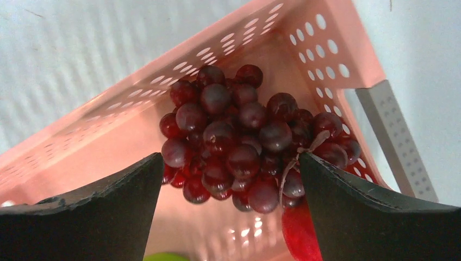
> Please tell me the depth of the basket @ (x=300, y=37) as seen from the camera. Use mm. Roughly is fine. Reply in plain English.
The scene depth at the basket is 160 mm.
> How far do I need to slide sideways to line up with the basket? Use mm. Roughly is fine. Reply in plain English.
The lateral shift required before the jaws line up with the basket is 47 mm to the right.
